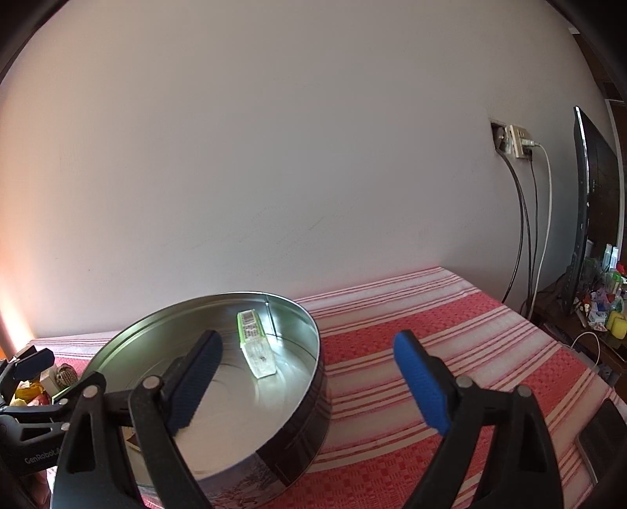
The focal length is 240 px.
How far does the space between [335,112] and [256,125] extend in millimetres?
128

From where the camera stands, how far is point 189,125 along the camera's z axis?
30.3 centimetres

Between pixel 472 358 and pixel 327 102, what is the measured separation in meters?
0.410

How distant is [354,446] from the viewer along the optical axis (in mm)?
148

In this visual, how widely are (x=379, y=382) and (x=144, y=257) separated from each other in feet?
1.371

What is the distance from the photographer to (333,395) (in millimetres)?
206

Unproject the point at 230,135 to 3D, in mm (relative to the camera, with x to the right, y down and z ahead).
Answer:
(-118, -206, 320)

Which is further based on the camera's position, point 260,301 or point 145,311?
point 145,311

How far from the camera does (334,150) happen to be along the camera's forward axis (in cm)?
34.6

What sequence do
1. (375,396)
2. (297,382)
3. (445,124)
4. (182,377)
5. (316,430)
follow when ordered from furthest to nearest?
(445,124) > (297,382) > (375,396) > (316,430) > (182,377)

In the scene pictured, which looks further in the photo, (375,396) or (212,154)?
(212,154)

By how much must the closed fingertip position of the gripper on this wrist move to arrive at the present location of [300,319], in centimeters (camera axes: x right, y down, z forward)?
(-0.7, 1.9, 12.4)

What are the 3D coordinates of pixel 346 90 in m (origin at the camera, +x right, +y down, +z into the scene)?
(0.066, -0.294, 0.314)

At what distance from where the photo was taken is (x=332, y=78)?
0.998 feet

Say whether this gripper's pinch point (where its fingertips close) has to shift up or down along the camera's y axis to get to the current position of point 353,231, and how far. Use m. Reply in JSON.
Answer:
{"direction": "up", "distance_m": 0.096}

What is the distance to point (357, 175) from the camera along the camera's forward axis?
1.192 ft

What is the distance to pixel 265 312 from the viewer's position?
298 millimetres

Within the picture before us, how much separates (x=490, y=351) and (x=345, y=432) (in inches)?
7.12

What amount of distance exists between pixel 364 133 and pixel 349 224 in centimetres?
15.8

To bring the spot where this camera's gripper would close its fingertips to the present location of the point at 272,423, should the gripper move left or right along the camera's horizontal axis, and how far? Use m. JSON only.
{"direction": "left", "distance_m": 0.032}

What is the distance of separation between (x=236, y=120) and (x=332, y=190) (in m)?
0.192

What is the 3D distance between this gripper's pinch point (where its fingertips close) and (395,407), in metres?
0.126

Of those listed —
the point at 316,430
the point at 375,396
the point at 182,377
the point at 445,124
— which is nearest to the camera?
the point at 182,377

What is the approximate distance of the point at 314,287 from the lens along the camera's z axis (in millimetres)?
415

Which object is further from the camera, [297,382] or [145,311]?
[145,311]

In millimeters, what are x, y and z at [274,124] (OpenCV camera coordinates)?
(-49, -223, 323)

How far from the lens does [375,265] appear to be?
0.416m
